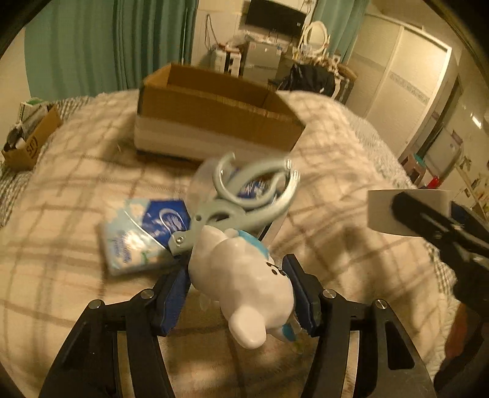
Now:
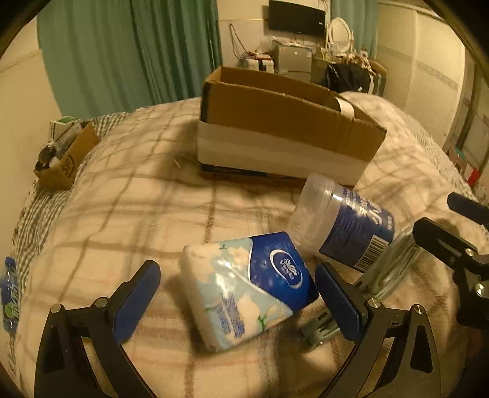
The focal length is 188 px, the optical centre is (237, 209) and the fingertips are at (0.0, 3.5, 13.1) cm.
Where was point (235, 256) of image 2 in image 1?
[134, 209]
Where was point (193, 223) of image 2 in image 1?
[121, 192]
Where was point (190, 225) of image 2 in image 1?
[118, 194]
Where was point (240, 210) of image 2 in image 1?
[157, 185]
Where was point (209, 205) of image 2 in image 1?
[134, 181]
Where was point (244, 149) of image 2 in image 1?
[170, 138]
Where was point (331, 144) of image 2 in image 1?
[245, 135]
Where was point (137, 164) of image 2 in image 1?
[88, 147]
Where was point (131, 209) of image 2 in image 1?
[78, 183]
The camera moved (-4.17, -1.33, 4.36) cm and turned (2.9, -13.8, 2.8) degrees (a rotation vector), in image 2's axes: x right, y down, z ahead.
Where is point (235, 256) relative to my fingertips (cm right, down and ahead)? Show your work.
In image 1: (134, 209)
Lens distortion: too large to triangulate
Depth by eye ≈ 9.1 cm
Right of the camera = (x − centre x) × depth / focal length = (235 − 237) × 9.1 / 188 = -0.1 cm
Down from the camera = (y − centre y) × depth / focal length = (256 − 209) × 9.1 / 188 = 2.3 cm
Offset = (right, down, depth) − fingertips = (-0.1, 2.3, 9.1) − (0.0, 3.5, 13.1) = (-0.1, -1.2, -4.0) cm
Would closing now pinch that exact spot? no
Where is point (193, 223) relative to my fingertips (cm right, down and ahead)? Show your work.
In image 1: (121, 192)
Lens distortion: too large to triangulate
Depth by eye ≈ 13.9 cm
Right of the camera = (x − centre x) × depth / focal length = (193 − 237) × 13.9 / 188 = -3.3 cm
Down from the camera = (y − centre y) × depth / focal length = (223 − 209) × 13.9 / 188 = 1.0 cm
Offset = (right, down, depth) − fingertips = (-3.3, 1.0, 13.9) − (0.0, 3.5, 13.1) = (-3.3, -2.5, 0.8) cm
Would closing now pinch that exact spot? no
